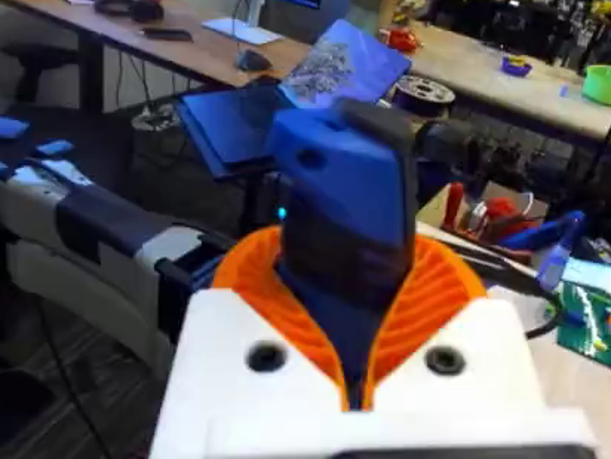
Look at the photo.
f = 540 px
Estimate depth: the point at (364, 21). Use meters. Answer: The camera is separated from the point at (364, 21) by 2.40 metres.
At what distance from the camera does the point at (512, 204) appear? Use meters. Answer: The range from the camera to the point at (512, 204) is 1.20 metres.
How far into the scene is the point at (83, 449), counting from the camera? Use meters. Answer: The distance from the camera to the point at (83, 449) is 1.44 metres.
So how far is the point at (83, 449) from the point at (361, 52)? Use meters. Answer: The straight-line distance between the point at (83, 449) and the point at (361, 52) is 1.21 metres.
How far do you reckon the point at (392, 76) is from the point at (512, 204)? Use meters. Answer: Straight-line distance, the point at (392, 76) to the point at (512, 204): 0.40 metres.
